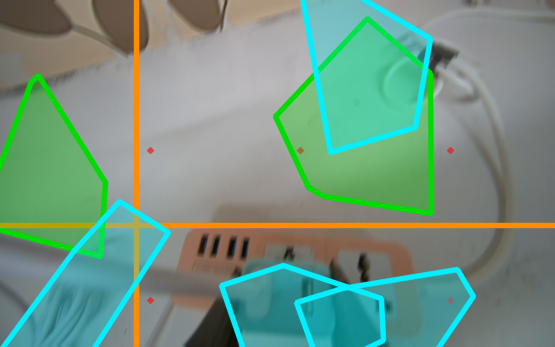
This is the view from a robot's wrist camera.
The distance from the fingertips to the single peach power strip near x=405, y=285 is 85 mm.
